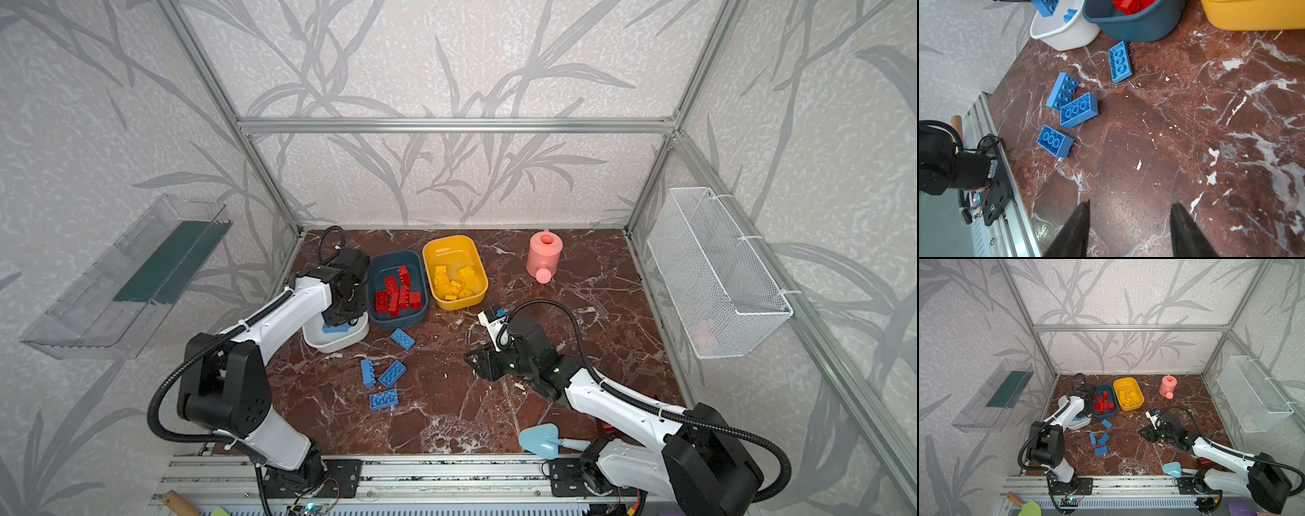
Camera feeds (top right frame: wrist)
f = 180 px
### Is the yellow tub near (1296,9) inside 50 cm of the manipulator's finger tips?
yes

